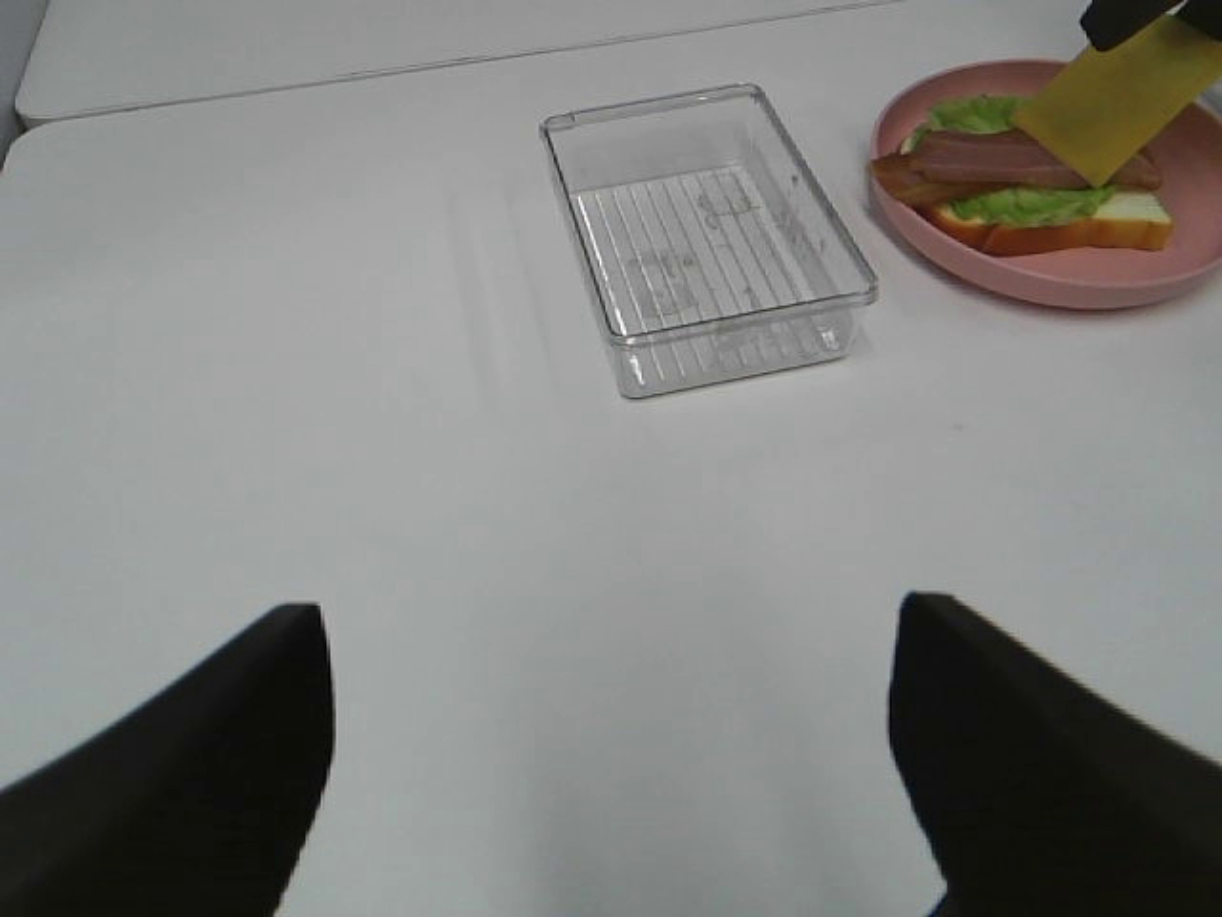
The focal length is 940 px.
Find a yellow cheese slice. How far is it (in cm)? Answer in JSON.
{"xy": [1110, 104], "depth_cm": 49.7}
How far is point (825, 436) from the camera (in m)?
0.453
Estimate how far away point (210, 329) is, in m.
0.512
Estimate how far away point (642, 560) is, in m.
0.411
